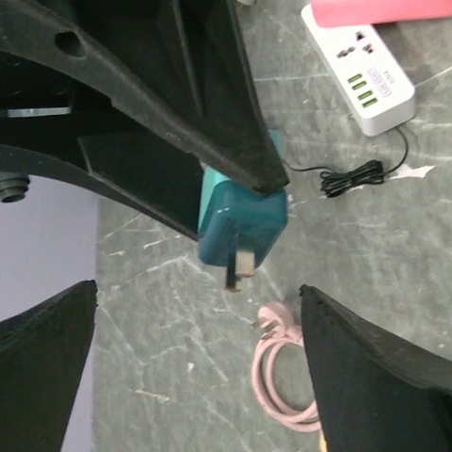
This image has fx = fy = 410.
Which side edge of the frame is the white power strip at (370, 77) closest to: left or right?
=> right
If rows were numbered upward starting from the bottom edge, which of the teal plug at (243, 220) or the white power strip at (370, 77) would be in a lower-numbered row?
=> the teal plug
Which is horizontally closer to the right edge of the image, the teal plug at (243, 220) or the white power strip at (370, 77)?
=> the white power strip
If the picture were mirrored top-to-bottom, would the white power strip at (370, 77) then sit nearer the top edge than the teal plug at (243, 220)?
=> no
